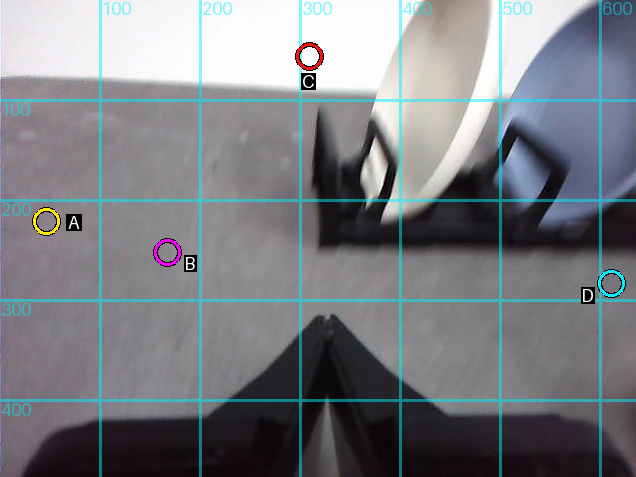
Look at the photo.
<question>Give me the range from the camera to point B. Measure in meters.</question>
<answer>0.356</answer>
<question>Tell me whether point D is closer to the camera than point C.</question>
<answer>Yes</answer>
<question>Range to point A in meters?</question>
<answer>0.377</answer>
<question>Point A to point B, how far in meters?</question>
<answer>0.113</answer>
